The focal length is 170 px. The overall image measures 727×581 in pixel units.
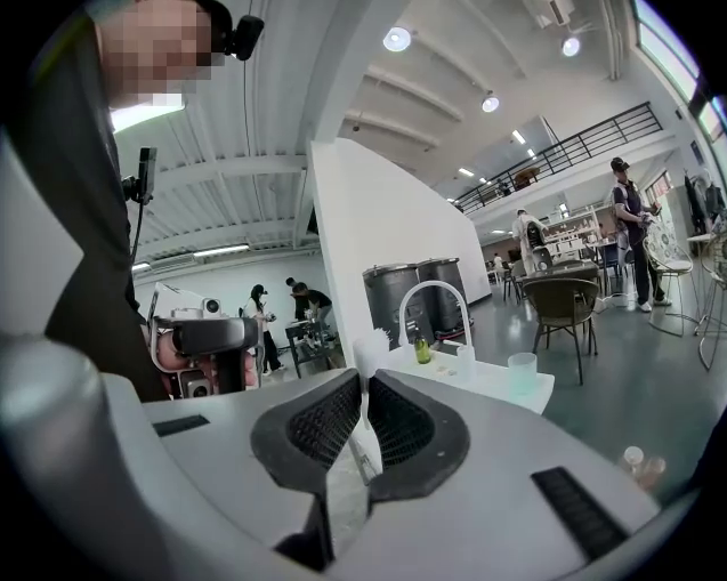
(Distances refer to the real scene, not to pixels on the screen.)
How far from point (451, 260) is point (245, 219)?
139.30 inches

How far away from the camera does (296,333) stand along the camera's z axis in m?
2.306

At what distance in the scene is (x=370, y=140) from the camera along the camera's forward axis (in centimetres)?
444.7

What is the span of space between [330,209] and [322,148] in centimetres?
69.2

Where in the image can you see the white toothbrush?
[369,348]

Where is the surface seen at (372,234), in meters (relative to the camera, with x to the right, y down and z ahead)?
(0.128, -0.788, 2.350)

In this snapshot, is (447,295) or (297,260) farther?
(297,260)

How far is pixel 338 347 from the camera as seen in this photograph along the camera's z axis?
2863 mm

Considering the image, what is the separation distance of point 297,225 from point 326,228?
216.8cm

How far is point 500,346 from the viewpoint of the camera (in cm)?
139.8

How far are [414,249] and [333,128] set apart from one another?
199.5 cm

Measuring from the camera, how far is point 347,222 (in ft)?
4.520

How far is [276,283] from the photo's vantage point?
4265 millimetres

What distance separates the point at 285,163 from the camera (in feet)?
5.301

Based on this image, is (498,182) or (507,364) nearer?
(507,364)

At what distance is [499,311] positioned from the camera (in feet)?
8.089

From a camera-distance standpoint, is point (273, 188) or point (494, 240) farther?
point (494, 240)

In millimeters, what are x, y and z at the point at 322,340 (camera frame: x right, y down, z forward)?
(-625, 766, 2538)
